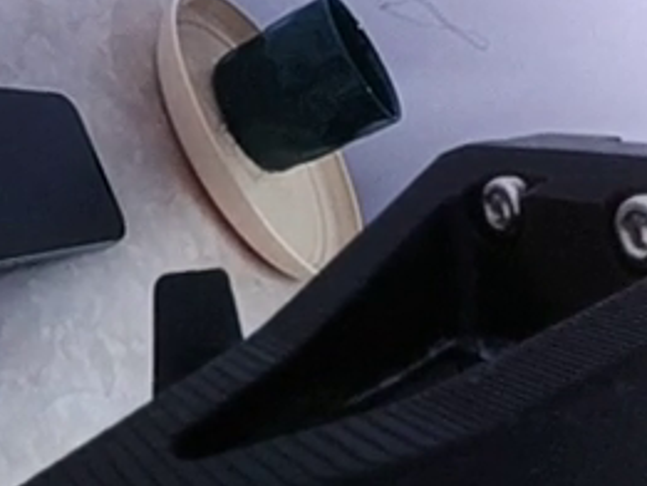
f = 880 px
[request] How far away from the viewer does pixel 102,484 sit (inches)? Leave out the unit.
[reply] 2.5
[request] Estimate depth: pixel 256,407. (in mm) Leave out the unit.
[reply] 79
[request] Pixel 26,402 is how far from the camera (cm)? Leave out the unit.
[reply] 27.1
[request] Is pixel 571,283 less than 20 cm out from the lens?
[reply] Yes.
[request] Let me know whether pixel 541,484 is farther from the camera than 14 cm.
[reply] No.
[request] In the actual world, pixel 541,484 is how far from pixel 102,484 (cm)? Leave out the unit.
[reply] 3.3
